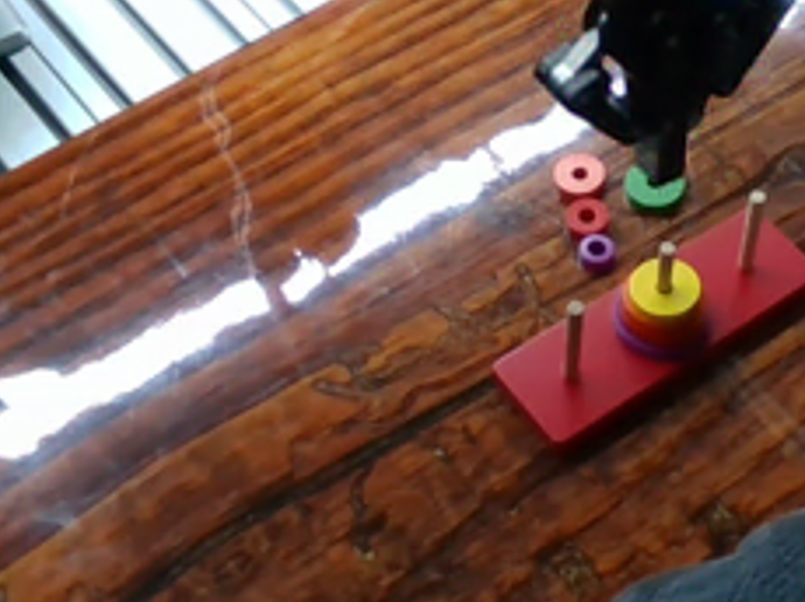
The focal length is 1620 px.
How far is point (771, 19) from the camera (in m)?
0.71
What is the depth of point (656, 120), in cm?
70.5
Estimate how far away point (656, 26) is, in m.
0.66
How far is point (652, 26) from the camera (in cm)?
66.3
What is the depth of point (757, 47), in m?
0.71
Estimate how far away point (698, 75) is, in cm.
69.5
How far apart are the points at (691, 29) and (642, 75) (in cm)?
2.8
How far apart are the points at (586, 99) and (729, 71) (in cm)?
8.1
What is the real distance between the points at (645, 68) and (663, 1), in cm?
5.1
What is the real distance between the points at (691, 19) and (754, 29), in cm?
4.5
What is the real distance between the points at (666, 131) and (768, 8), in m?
0.07
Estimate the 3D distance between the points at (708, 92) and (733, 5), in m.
0.06
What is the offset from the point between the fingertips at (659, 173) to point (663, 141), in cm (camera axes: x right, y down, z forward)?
0.0, -1.3, -3.0
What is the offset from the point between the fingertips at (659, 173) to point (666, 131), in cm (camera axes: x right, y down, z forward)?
0.2, -1.7, -4.0
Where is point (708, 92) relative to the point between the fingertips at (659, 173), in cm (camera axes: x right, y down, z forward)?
2.1, -3.5, -3.0
